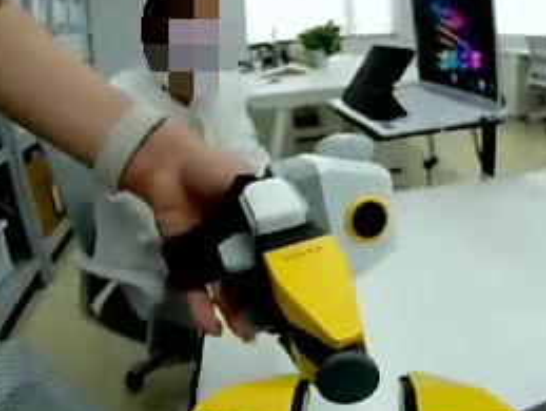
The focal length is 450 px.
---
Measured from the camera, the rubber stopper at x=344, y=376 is 12.0cm away.
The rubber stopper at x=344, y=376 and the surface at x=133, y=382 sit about 134.5cm from each other.
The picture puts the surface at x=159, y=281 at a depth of 89.3cm.
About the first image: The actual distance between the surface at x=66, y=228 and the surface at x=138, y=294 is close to 154.7cm.
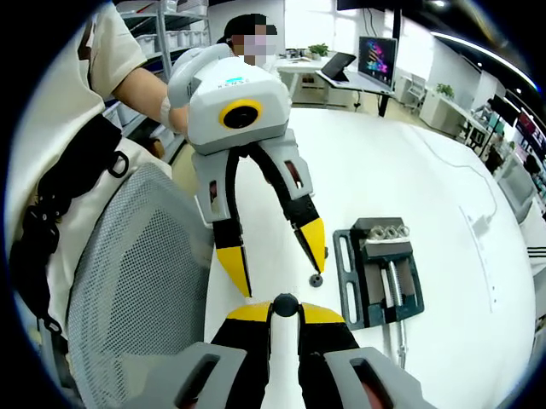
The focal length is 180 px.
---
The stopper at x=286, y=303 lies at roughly 11.7cm from the camera.
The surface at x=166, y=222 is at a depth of 22.1cm.
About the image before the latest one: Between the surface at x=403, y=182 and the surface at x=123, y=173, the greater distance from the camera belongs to the surface at x=403, y=182.
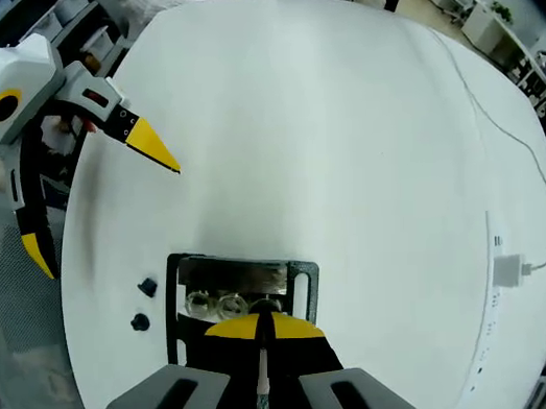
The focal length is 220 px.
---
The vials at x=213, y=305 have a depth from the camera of 13.4cm.
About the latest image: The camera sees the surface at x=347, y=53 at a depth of 25.2cm.
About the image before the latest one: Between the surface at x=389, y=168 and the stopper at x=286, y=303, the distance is 40.4cm.
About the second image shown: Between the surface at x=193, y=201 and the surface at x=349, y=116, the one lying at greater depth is the surface at x=349, y=116.
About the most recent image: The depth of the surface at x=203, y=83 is 23.7cm.
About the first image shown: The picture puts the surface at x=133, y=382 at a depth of 127.7cm.
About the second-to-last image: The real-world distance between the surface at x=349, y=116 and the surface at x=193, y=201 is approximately 57.6cm.
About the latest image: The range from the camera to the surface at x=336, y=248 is 19.2cm.
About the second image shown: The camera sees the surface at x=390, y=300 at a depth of 18.8cm.
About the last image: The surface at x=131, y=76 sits 25.1cm from the camera.
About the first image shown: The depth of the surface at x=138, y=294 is 92.4cm.
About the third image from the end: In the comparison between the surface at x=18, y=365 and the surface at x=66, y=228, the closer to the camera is the surface at x=18, y=365.
